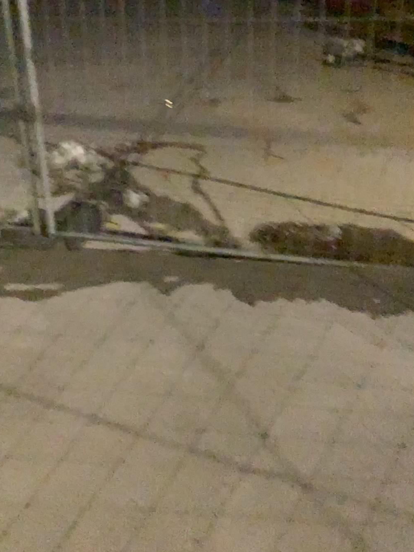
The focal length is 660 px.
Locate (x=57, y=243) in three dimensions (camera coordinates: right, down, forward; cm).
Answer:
(-88, -19, 383)

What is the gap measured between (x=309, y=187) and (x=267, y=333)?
2031mm

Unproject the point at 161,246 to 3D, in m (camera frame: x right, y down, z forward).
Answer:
(-0.26, -0.17, 3.72)

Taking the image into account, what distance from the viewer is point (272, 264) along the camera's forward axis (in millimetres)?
3336

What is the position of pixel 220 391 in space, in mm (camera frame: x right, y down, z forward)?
(48, 413, 2401)

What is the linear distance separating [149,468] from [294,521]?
18.7 inches

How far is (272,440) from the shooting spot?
2.15 metres

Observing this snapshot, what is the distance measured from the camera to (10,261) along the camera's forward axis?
3622mm

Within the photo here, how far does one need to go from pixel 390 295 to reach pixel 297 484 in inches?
49.0

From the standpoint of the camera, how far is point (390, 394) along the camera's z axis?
7.65ft

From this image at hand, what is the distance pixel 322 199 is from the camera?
4422mm

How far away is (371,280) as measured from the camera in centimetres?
312

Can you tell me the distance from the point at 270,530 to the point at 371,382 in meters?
0.77

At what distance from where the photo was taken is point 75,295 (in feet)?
10.4

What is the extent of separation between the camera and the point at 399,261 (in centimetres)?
356

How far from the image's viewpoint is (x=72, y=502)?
6.44 feet

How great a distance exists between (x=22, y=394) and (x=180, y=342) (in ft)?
2.12
